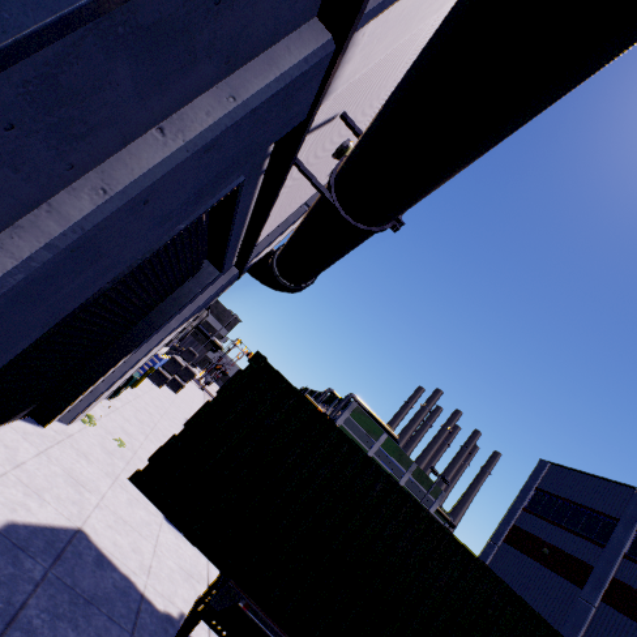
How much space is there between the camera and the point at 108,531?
6.90 m

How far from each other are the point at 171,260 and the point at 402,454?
2919 inches

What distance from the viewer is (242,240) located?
821cm

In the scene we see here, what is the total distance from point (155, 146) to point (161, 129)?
108 mm

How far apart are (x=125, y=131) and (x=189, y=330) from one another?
150 feet

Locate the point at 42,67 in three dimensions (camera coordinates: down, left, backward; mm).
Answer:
(-895, 971, -1558)

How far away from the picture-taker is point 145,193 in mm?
2517

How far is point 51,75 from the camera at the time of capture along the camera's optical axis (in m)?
1.61

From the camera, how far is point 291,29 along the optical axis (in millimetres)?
2666

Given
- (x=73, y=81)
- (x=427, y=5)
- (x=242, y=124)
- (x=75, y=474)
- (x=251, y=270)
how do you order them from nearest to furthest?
(x=73, y=81) < (x=242, y=124) < (x=427, y=5) < (x=75, y=474) < (x=251, y=270)

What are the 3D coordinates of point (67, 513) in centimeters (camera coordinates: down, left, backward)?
(280, 358, -643)

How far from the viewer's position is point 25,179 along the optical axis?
6.58 feet

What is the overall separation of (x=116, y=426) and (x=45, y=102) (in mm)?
11902

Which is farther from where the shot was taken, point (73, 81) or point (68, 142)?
point (68, 142)

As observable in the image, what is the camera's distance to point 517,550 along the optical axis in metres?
28.1

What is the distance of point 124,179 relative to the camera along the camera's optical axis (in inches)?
93.6

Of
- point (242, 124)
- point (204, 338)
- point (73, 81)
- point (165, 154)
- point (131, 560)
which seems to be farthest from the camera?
point (204, 338)

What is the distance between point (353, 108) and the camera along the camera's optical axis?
19.7ft

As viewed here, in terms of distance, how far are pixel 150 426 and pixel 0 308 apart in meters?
14.1

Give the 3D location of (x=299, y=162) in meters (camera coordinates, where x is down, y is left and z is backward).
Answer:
(-2.03, 0.22, -5.43)

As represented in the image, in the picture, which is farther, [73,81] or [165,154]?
[165,154]

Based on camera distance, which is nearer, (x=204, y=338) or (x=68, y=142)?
(x=68, y=142)

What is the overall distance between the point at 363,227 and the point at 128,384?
11.5 meters
